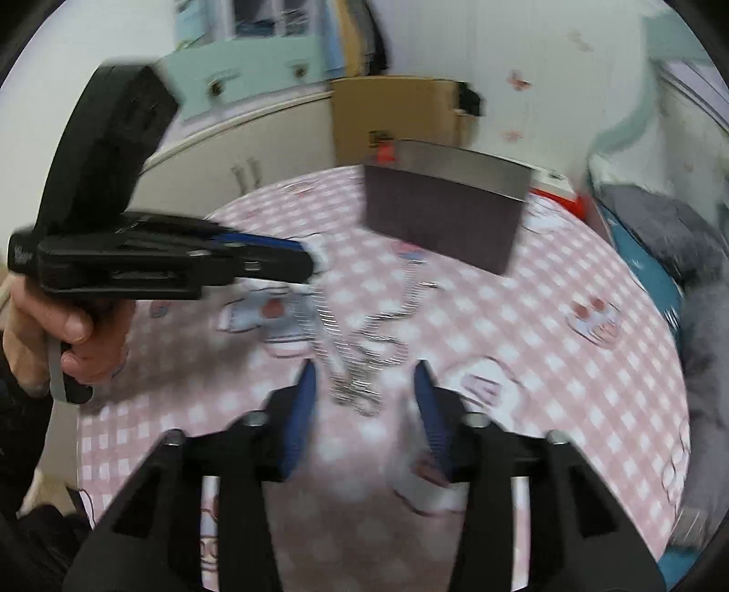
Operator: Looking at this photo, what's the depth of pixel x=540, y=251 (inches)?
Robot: 9.0
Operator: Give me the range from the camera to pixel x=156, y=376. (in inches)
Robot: 6.2
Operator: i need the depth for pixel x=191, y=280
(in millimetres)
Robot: 91
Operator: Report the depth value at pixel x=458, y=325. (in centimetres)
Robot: 17.9
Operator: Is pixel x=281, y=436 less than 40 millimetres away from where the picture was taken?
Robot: No
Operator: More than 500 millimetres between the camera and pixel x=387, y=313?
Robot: No
